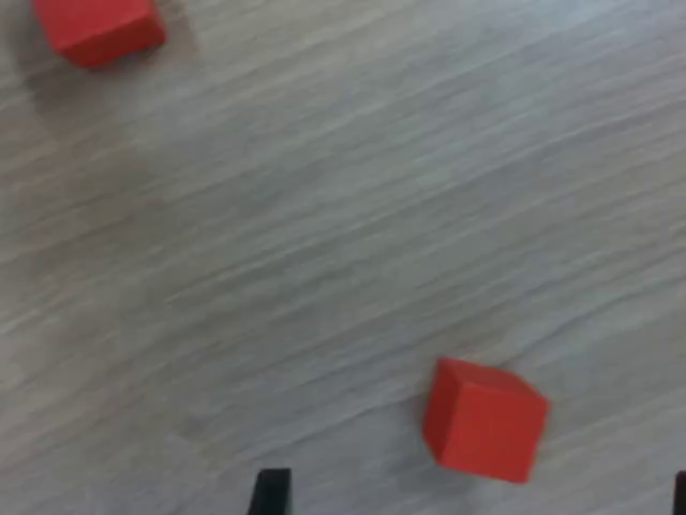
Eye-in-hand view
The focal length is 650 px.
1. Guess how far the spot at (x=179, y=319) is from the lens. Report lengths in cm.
It's about 19.5 cm away.
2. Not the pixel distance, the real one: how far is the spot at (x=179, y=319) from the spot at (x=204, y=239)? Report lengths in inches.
That's roughly 1.0 in.
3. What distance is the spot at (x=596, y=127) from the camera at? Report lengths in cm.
The camera is 20.1 cm from the spot at (x=596, y=127).
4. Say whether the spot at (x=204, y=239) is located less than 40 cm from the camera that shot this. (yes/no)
yes
